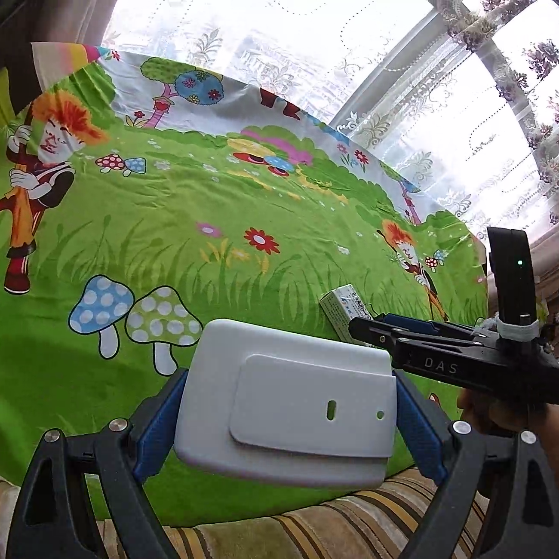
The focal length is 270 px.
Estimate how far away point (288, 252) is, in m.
0.292
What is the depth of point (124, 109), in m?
0.265
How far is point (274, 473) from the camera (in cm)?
7.5
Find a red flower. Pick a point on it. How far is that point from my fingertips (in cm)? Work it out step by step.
Where the fingertips would meet: pixel (288, 366), depth ≈ 13.1 cm
Red flower: pixel (256, 237), depth ≈ 27.7 cm
Ahead = object depth - fingertip depth = 27.7 - 13.1 = 14.6 cm
Right of the fingertips ≈ -3.5 cm
Down from the fingertips ≈ -9.9 cm
Straight-line distance = √(ahead² + right² + down²) = √(14.6² + (-3.5)² + (-9.9)²) = 18.0 cm
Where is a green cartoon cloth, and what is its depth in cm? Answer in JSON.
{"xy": [177, 197], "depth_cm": 24.8}
